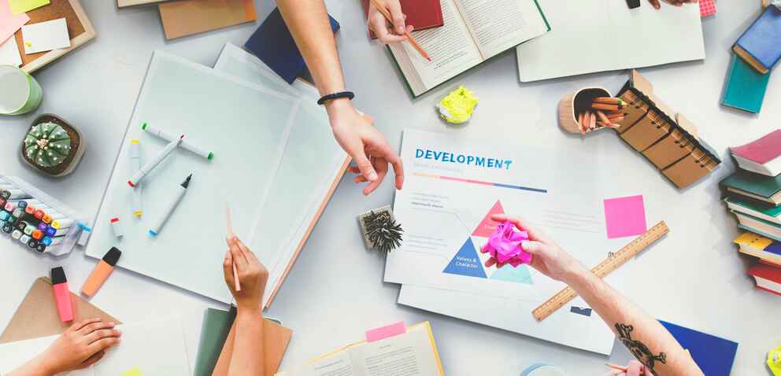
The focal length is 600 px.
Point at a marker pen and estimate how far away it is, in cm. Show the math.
Position in the image: (136, 168)
Opposite edges: (134, 138), (138, 217)
Apparent span = sqrt((138 - 134)**2 + (217 - 138)**2) = 79 px
Actual span ~ 15.0 cm
Depth = focal length * actual span / apparent span = 600 * 15.0 / 79 = 113.9 cm
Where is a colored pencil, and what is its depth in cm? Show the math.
Position in the image: (231, 237)
Opposite edges: (226, 202), (238, 290)
Apparent span = sqrt((238 - 226)**2 + (290 - 202)**2) = 89 px
Actual span ~ 15.8 cm
Depth = focal length * actual span / apparent span = 600 * 15.8 / 89 = 106.5 cm
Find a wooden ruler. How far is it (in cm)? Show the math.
Position in the image: (604, 268)
Opposite edges: (534, 317), (665, 226)
Apparent span = sqrt((665 - 534)**2 + (317 - 226)**2) = 160 px
Actual span ~ 31.2 cm
Depth = focal length * actual span / apparent span = 600 * 31.2 / 160 = 117.0 cm
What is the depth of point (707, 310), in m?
1.191
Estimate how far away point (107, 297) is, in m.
1.134
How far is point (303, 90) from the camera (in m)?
1.153
